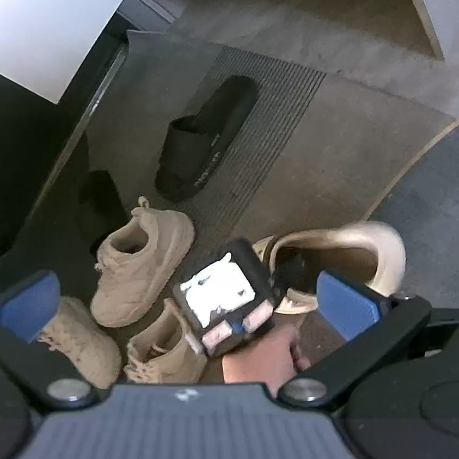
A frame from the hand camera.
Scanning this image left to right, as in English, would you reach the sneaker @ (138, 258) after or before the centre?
before
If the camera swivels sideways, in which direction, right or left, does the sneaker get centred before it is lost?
left
